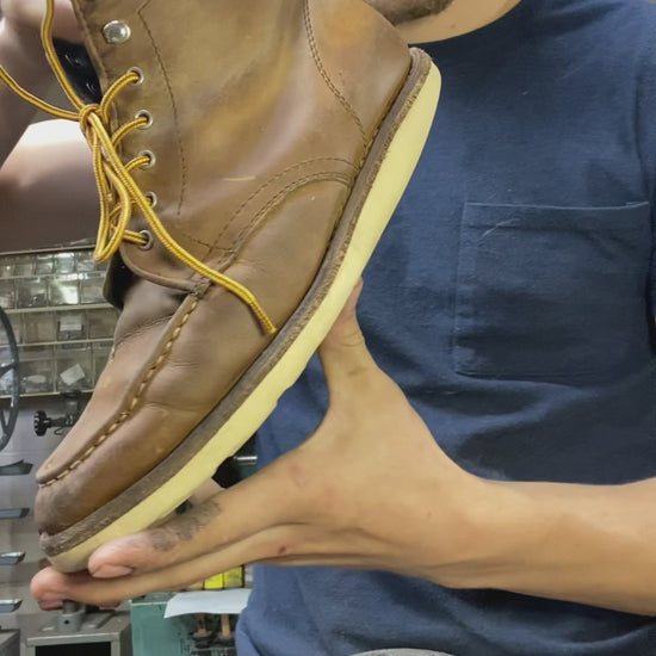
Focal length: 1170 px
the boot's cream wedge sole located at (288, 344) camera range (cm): 52.4
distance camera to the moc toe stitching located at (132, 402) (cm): 50.9
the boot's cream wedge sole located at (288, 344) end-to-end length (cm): 27.4
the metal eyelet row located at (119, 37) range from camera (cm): 53.4
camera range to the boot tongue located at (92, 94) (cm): 58.3
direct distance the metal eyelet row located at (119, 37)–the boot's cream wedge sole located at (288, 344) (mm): 160
